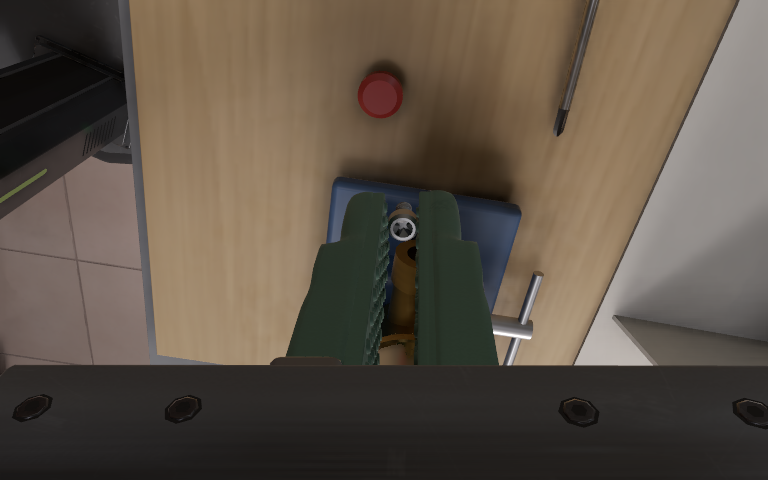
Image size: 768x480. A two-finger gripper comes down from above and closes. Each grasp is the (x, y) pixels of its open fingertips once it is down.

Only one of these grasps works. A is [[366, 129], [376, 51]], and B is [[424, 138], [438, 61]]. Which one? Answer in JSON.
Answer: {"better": "A", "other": "misses"}

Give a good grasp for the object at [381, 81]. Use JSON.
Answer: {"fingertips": [[339, 80], [421, 105]]}

